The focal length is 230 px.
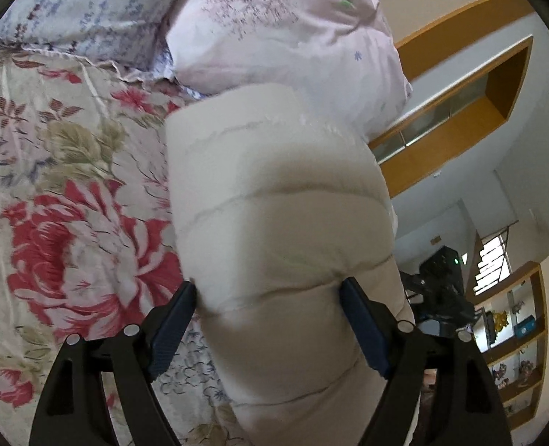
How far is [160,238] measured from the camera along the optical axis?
0.141 m

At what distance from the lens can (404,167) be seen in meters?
1.556

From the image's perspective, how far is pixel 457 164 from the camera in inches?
55.57

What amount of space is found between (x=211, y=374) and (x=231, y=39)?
31.7 cm

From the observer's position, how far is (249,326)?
0.092m

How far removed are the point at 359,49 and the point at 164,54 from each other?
29.6 centimetres

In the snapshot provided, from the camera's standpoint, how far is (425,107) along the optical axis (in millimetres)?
647

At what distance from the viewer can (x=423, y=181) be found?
151.8 centimetres

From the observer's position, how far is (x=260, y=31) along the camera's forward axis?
19.7 centimetres

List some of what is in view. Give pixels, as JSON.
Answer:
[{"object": "cream quilted puffer jacket", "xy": [278, 211]}, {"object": "floral bed sheet", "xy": [61, 211]}]

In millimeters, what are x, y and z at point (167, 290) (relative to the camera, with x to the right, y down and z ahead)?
(-67, 43, 128)

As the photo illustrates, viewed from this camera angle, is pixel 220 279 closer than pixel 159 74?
Yes

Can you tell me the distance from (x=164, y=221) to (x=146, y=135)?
87 mm

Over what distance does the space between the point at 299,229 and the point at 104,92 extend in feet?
0.718

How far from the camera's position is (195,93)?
0.256 meters

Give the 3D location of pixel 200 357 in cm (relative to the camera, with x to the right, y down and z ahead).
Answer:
(-4.6, 8.5, 12.0)

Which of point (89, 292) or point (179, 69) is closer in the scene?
point (89, 292)

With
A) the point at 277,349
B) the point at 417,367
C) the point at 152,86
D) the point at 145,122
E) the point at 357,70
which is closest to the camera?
the point at 417,367
